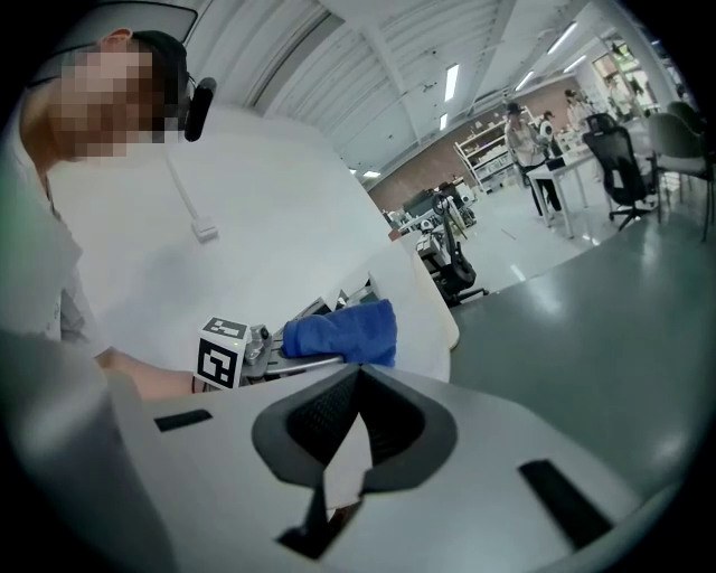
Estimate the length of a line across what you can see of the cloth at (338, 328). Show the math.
Real span ≈ 16.2 cm
Edges: (286, 324), (396, 334)
Span in pixels = √((396 − 286)² + (334 − 324)²) = 110 px
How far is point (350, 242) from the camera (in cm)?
131.5
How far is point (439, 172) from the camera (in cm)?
445.5
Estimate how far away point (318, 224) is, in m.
1.099
